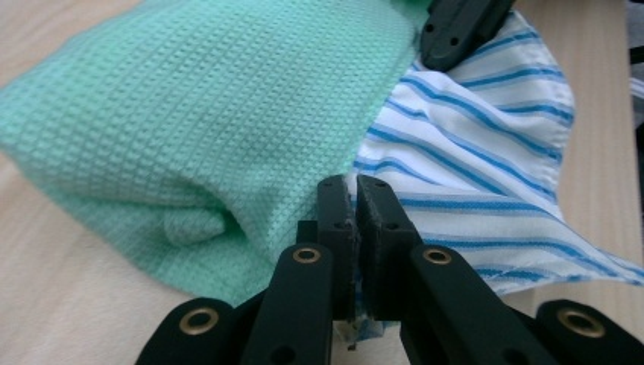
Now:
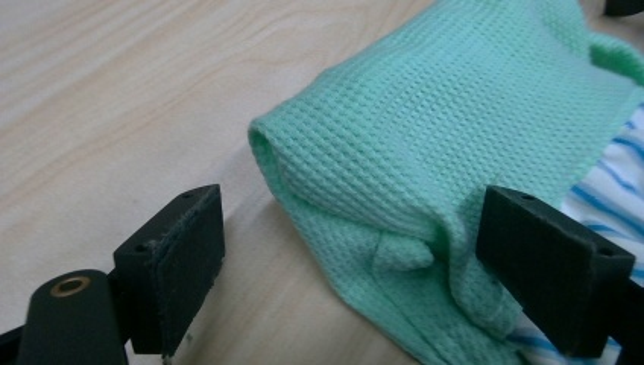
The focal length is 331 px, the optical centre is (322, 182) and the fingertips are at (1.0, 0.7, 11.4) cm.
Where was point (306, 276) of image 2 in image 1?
[106, 265]
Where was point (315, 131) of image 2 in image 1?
[39, 113]
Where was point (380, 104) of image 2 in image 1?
[120, 71]
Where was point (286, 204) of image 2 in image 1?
[51, 198]
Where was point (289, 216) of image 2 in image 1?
[60, 210]
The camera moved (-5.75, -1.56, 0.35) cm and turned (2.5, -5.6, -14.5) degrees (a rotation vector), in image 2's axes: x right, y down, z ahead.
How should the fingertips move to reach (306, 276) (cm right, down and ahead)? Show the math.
In image 1: (106, 265)
Lens distortion: small
Corrected for the turn = (106, 265) rotated by (-2.5, 5.6, 14.5) degrees = (133, 225)
Disparity in x = 133 - 306 = -173 px
Pixels from centre = 133 - 322 = -189 px
Depth = (focal length · move right - pixels from centre · move ahead) / disparity = (331 · (-5.75) - (-189) · 0.35) / (-173) = (-1903.25 - (-66.15)) / (-173) = -1837.1 / (-173) = 10.6 cm
Right of the camera = (x - centre x) · depth / focal length = (306 - 322) · 10.6 / 331 = -0.5 cm
Down from the camera = (y - centre y) · depth / focal length = (276 - 182) · 10.6 / 331 = 3.0 cm
Offset = (right, down, depth) - fingertips = (-0.5, 3.0, 10.6) - (1.0, 0.7, 11.4) = (-1.5, 2.3, -0.8) cm
Between the fingers? no
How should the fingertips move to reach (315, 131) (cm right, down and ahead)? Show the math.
In image 1: (39, 113)
Lens distortion: small
Corrected for the turn = (39, 113) rotated by (-2.5, 5.6, 14.5) degrees = (115, 73)
Disparity in x = 115 - 315 = -200 px
Pixels from centre = 115 - 322 = -207 px
Depth = (focal length · move right - pixels from centre · move ahead) / disparity = (331 · (-5.75) - (-207) · 0.35) / (-200) = (-1903.25 - (-72.45)) / (-200) = -1830.8 / (-200) = 9.2 cm
Right of the camera = (x - centre x) · depth / focal length = (315 - 322) · 9.2 / 331 = -0.2 cm
Down from the camera = (y - centre y) · depth / focal length = (131 - 182) · 9.2 / 331 = -1.4 cm
Offset = (right, down, depth) - fingertips = (-0.2, -1.4, 9.2) - (1.0, 0.7, 11.4) = (-1.2, -2.1, -2.2) cm
Between the fingers? no
